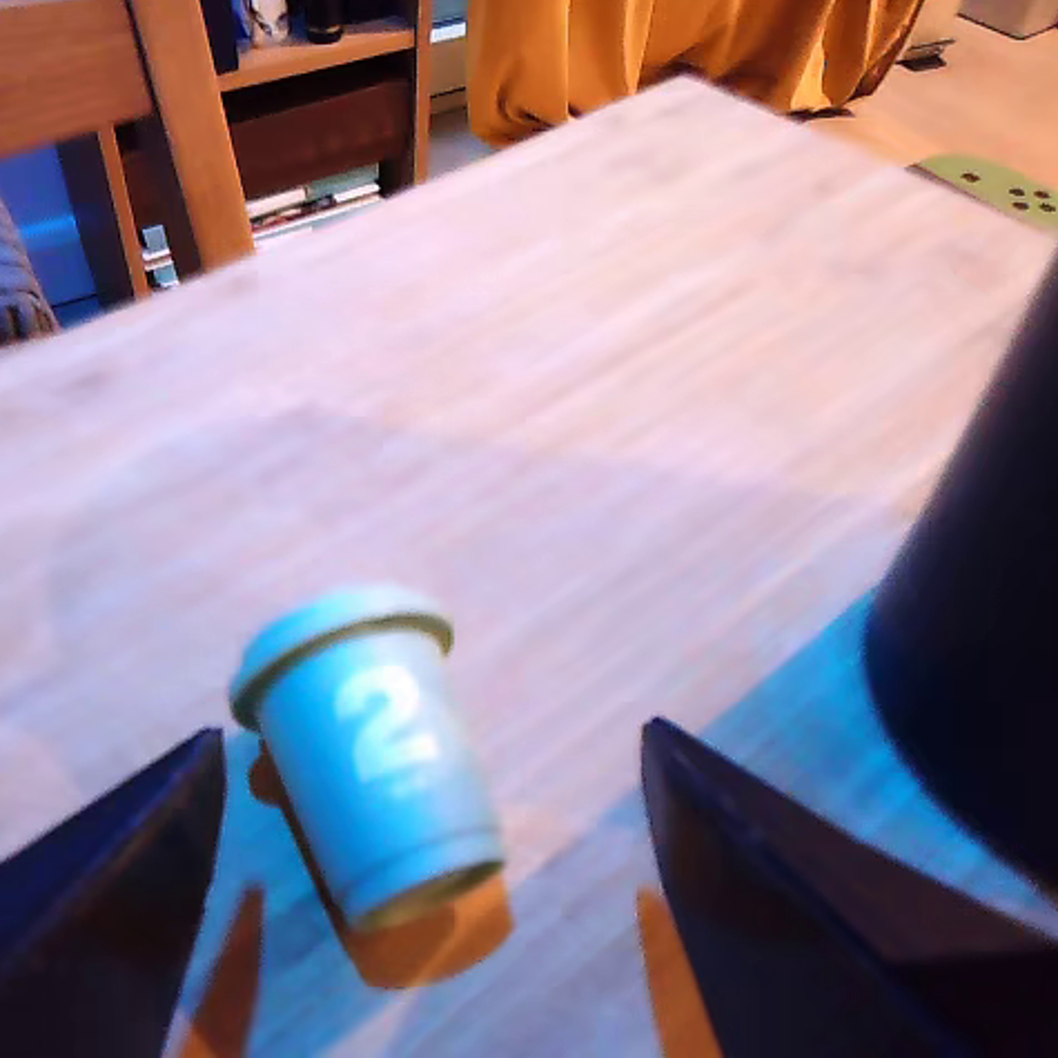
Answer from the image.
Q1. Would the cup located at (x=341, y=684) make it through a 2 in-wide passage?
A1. yep

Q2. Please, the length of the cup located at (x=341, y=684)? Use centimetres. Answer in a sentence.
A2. The physical length of the cup located at (x=341, y=684) comes to roughly 4.5 cm.

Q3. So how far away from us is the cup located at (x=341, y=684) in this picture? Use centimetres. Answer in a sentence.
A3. The cup located at (x=341, y=684) has a depth from the camera of 14.2 cm.

